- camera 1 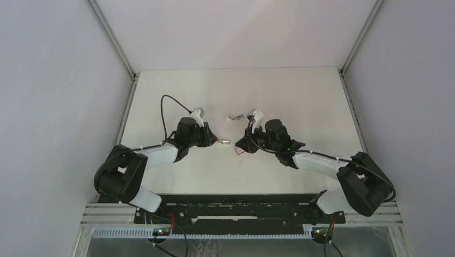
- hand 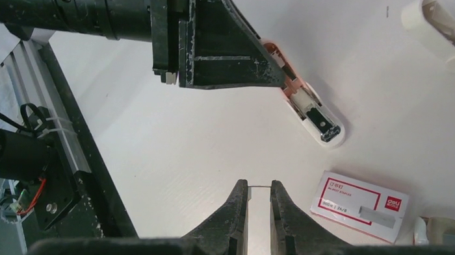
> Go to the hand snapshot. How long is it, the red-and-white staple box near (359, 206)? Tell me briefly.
Probably 0.067 m.
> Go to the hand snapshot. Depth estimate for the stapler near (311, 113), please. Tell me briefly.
It's roughly 0.250 m from the lens.
